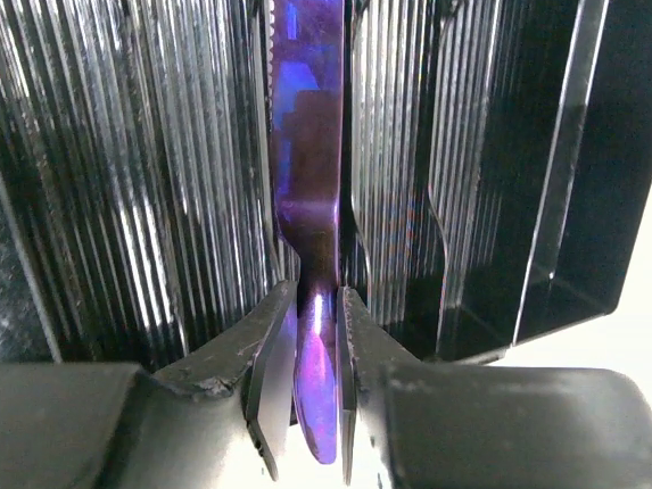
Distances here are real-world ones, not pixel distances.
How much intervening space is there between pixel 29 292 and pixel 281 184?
13.2 centimetres

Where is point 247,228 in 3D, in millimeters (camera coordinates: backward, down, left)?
(-207, -8, 36)

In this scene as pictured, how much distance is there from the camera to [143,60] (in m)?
0.17

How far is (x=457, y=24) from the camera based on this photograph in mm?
206

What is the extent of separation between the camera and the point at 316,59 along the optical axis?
0.11 meters

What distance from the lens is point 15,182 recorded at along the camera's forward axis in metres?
0.17

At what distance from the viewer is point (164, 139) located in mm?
180

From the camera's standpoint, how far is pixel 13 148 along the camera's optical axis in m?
0.16

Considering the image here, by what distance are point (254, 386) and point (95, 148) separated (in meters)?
0.14

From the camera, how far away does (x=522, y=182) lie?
0.857 feet

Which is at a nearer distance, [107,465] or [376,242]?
[107,465]

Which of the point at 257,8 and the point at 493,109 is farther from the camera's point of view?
the point at 493,109

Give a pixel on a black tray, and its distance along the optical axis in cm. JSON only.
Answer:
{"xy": [572, 197], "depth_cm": 28.0}

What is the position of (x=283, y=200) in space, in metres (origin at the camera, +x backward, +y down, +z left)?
(-0.123, -0.012, 0.011)

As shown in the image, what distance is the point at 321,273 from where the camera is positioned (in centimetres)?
13.1

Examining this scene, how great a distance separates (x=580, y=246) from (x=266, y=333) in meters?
0.25

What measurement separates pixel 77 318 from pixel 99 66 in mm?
105

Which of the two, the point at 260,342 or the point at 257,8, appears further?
the point at 257,8
